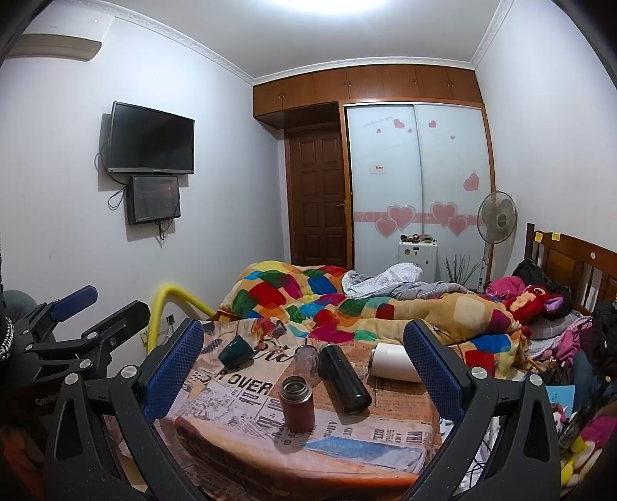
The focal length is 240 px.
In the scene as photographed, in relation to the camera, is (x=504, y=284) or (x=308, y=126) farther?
(x=308, y=126)

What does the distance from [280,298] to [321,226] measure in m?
2.17

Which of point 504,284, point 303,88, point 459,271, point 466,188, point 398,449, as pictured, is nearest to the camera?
point 398,449

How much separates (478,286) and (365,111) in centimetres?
205.5

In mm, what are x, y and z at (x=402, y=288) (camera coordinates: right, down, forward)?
(465, 152, 1015)

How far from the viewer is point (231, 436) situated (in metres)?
0.37

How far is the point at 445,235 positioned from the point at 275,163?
2.29 meters

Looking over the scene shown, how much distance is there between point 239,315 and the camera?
1.05 metres

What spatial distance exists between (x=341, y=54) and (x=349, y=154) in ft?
3.75

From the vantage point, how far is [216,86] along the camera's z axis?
175.5 cm

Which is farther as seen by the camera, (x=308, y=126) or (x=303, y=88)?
(x=308, y=126)

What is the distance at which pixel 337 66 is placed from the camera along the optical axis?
1966 millimetres

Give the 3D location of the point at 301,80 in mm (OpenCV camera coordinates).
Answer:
(8, -1956, 2157)

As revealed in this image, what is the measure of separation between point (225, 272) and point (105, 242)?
122.4 cm

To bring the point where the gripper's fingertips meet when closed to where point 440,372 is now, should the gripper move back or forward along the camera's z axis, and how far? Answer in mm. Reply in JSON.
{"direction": "back", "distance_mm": 52}

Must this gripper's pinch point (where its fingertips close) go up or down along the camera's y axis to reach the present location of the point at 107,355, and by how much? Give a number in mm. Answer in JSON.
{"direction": "down", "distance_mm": 17}

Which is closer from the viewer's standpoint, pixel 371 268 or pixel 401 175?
pixel 401 175

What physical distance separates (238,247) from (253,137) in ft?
4.26

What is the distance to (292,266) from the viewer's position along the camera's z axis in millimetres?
1420

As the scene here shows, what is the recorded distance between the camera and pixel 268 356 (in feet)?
2.12

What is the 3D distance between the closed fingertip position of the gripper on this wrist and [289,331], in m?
0.76

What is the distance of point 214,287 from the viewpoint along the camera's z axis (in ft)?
6.56

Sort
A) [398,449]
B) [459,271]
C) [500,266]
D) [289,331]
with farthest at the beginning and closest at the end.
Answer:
[459,271]
[500,266]
[289,331]
[398,449]

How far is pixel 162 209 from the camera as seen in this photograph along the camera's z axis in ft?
4.42

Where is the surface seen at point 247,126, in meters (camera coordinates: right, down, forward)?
(-0.597, -1.439, 2.361)

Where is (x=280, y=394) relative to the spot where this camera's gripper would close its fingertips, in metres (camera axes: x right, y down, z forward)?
(-0.038, 0.210, 0.239)

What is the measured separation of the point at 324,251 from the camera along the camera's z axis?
321.1cm
